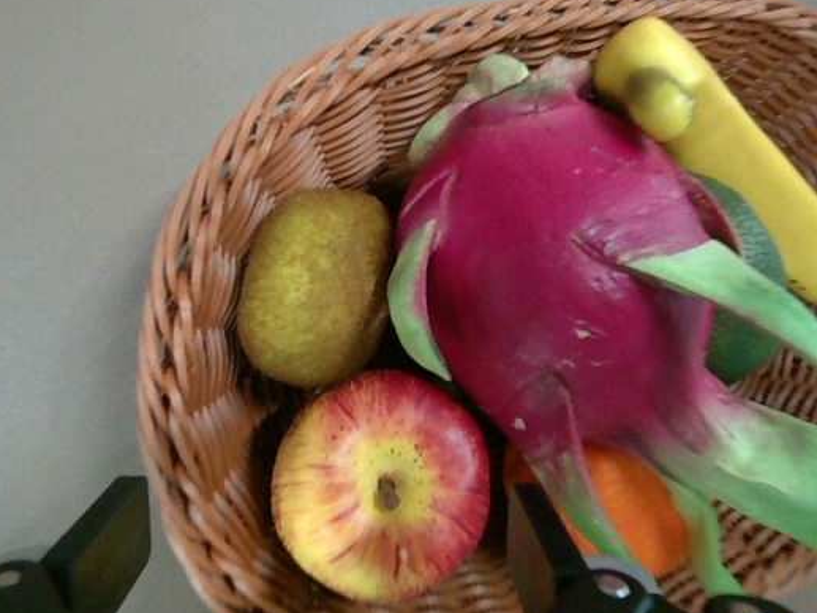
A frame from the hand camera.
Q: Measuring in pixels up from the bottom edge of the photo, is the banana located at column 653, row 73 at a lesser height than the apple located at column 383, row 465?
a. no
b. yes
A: a. no
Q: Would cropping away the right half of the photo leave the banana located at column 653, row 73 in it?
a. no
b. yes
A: a. no
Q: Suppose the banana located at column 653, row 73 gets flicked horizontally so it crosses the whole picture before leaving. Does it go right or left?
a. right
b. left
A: b. left
